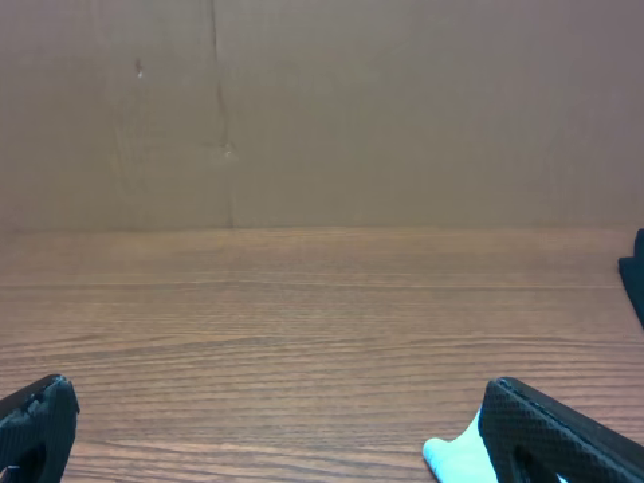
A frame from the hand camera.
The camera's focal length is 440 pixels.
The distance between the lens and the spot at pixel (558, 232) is 63 cm.
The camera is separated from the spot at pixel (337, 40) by 53 cm.
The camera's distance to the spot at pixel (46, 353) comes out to 38 cm.
